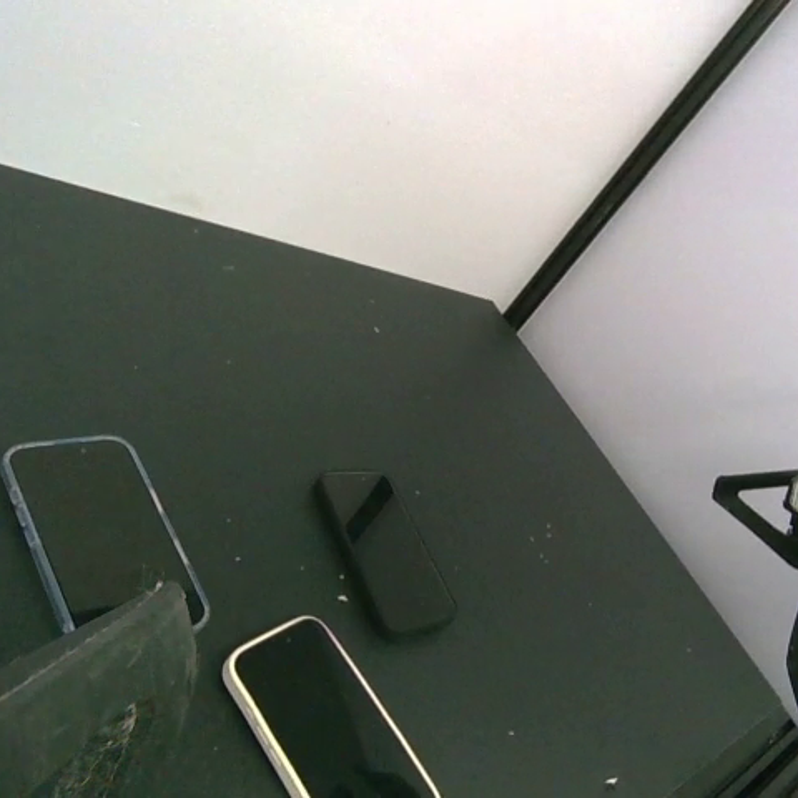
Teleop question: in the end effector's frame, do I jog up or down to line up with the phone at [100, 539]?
Down
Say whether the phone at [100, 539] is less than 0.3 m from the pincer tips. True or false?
False
